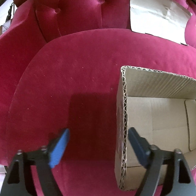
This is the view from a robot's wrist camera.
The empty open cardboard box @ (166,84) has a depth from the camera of 10.4 centimetres.
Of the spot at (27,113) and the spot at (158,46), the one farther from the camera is the spot at (158,46).
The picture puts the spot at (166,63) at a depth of 18.2 centimetres.
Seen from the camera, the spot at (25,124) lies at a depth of 15.1 centimetres.
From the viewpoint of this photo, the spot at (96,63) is 19.8 centimetres away.
